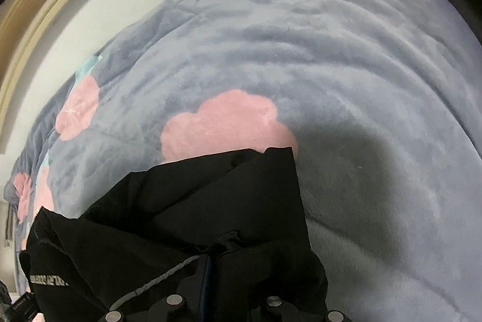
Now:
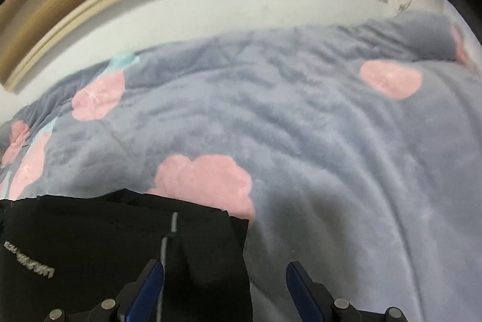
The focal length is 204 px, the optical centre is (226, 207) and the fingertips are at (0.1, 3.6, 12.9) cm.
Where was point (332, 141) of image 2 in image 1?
[342, 35]
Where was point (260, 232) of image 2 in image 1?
[310, 159]
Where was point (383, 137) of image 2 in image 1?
[391, 22]
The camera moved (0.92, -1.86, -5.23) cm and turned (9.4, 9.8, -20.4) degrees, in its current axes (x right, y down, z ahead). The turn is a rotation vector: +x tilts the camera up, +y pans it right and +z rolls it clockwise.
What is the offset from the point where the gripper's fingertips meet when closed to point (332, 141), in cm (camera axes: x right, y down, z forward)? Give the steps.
Match in image 1: (342, 35)
Lens distortion: too large to triangulate
Depth ≈ 22.1 cm
Right of the camera ≈ 13.4 cm
Down from the camera ≈ -8.4 cm
Offset = (right, down, depth) - fingertips = (13.4, -8.4, 22.1) - (0.1, 3.6, 12.9) = (13.3, -12.0, 9.2) cm
Between the fingers? no
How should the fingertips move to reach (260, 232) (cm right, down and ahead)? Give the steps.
Match in image 1: (310, 159)
Lens distortion: too large to triangulate
Depth ≈ 20.4 cm
Right of the camera = (x - centre x) * depth / focal length = (260 - 226) * 20.4 / 204 = 3.4 cm
Down from the camera = (y - centre y) * depth / focal length = (232 - 207) * 20.4 / 204 = 2.5 cm
Offset = (right, down, depth) - fingertips = (3.4, 2.5, 20.4) - (0.1, 3.6, 12.9) = (3.3, -1.1, 7.5) cm
Between the fingers? no
